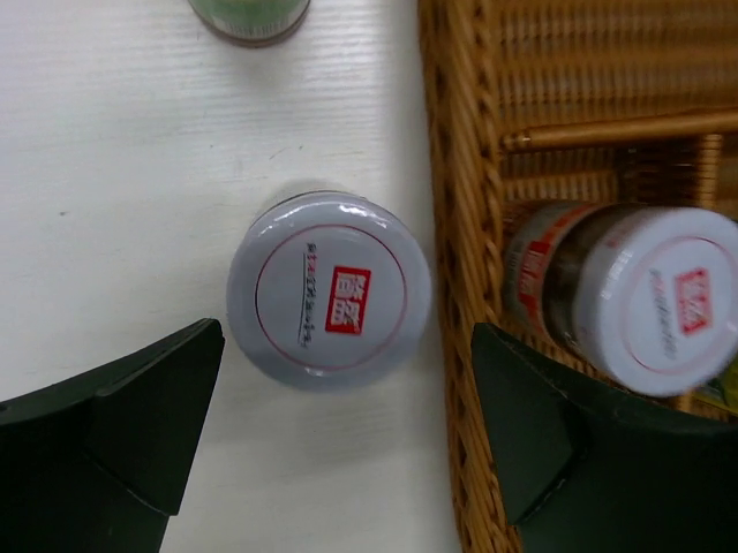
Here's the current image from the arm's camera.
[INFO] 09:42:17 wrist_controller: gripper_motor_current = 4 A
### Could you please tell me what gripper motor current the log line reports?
The log line reports a gripper motor current of 4 A.

### Is the spot at pixel column 180, row 106 further back in the scene than the spot at pixel column 351, row 377? (Y/N)
Y

### Checking: how far is the white-lidded jar @ column 329, row 288 from my camera right now?
13.2 centimeters or so.

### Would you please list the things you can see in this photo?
There are two jars with pale lids, part of a green container, a brown basket, a pale surface and two dark gripper fingers.

### Are the camera and the wicker tray @ column 461, row 230 less than 9 centimeters apart? (Y/N)
N

### Find the distance between the white-lidded jar @ column 329, row 288 and the wicker tray @ column 461, row 230.
It's about 6.6 centimeters.

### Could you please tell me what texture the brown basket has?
A woven wicker texture.

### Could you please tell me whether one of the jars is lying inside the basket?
Yes, one of the jars is lying inside the basket.

